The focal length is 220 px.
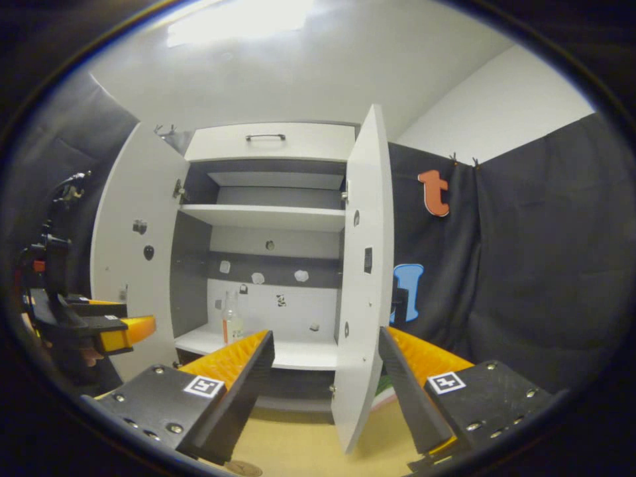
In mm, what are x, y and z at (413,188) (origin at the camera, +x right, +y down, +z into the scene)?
(477, -287, 959)

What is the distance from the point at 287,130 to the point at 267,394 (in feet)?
3.247

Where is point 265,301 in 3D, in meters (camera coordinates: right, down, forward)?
(-0.200, 0.267, 0.753)

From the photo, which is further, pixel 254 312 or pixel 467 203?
pixel 467 203

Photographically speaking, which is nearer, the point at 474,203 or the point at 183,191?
the point at 183,191

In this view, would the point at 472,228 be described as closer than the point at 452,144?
Yes

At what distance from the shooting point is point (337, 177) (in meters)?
0.670

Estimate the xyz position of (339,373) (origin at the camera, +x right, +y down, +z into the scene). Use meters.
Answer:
(0.048, 0.358, 0.399)

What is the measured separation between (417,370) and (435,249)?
1001 millimetres

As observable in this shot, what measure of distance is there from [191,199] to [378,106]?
0.571 m

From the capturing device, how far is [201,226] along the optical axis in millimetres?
653

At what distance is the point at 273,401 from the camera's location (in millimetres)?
501

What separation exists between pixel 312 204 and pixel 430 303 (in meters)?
0.767

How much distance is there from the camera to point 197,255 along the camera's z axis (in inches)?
25.13

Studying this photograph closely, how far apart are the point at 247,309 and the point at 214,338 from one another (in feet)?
0.637

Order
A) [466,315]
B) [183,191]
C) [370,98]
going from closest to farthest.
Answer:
1. [183,191]
2. [466,315]
3. [370,98]

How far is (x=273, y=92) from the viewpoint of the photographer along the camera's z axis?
1661 millimetres

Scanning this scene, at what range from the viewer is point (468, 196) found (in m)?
0.997

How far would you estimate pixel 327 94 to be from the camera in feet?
5.655

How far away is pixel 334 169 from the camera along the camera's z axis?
60.4cm

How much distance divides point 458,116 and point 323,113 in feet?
4.818

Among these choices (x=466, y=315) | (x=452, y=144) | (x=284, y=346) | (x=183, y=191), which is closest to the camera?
(x=183, y=191)

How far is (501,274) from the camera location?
30.05 inches
